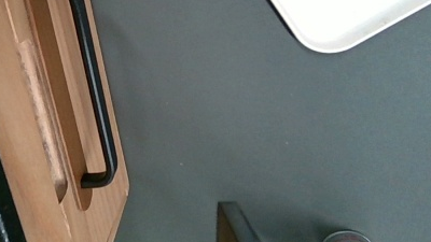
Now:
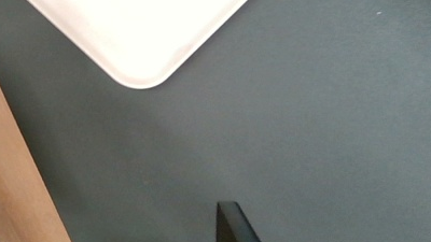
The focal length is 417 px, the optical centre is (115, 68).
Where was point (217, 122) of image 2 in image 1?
[381, 97]
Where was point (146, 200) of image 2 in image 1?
[280, 160]
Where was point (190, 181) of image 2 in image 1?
[332, 149]
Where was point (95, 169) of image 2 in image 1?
[239, 122]
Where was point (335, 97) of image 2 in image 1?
out of view
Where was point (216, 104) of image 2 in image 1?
[386, 80]
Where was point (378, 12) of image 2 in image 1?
out of view
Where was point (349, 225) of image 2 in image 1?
out of view
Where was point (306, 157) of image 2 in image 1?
out of view
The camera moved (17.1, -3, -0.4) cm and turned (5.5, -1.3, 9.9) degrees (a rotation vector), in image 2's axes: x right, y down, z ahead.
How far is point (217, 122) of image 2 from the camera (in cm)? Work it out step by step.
In image 1: (381, 97)
Lens distortion: small
With the camera's turn undone = (381, 97) rotated by (-5.5, 1.3, -9.9) degrees = (401, 90)
Shift in x = 401 - 217 = 184 px
Pixels from centre = 401 - 115 = 286 px
Depth = (focal length * move right - pixels from centre * move ahead) / shift = (417 * 17.1 - 286 * (-0.4)) / 184 = (7130.7 - (-114.4)) / 184 = 7245.1 / 184 = 39.4 cm
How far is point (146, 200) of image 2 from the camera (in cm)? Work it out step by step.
In image 1: (280, 160)
Lens distortion: small
With the camera's turn undone = (280, 160) rotated by (-5.5, 1.3, -9.9) degrees = (312, 172)
Shift in x = 312 - 146 = 166 px
Pixels from centre = 312 - 115 = 197 px
Depth = (focal length * move right - pixels from centre * move ahead) / shift = (417 * 17.1 - 197 * (-0.4)) / 166 = (7130.7 - (-78.8)) / 166 = 7209.5 / 166 = 43.4 cm
